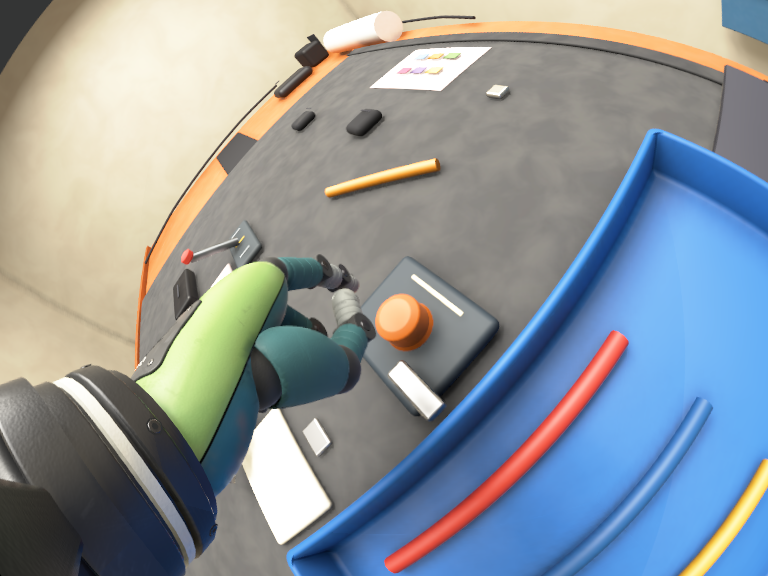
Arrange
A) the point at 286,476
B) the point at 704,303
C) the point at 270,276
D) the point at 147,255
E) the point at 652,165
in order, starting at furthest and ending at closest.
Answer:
1. the point at 147,255
2. the point at 286,476
3. the point at 652,165
4. the point at 704,303
5. the point at 270,276

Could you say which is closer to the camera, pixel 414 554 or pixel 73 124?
pixel 414 554

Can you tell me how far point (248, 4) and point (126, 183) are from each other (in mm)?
1643

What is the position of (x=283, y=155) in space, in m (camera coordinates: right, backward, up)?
(-0.227, -0.641, 0.299)

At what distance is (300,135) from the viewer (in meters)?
0.648

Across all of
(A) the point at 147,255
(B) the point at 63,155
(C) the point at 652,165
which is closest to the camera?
(C) the point at 652,165

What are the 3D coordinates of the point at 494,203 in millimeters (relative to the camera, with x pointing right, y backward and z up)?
(109, -290, 84)

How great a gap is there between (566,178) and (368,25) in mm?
867

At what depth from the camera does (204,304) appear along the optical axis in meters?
0.096

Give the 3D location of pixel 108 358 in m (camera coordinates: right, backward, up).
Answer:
(-2.353, -1.902, -0.602)

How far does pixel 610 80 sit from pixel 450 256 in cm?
33.8

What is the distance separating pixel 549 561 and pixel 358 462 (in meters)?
0.176

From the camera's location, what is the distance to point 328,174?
48.3 cm

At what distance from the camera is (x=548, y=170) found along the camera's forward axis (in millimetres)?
272

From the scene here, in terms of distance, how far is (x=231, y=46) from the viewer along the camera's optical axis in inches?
65.06

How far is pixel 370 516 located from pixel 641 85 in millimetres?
549

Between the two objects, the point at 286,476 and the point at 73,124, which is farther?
the point at 73,124

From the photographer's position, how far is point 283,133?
0.727 meters

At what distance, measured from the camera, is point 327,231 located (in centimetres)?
41.0

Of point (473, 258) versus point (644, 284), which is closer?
point (644, 284)

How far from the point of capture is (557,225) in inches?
9.61

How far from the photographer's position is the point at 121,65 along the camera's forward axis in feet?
4.062

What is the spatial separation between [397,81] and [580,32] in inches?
15.53
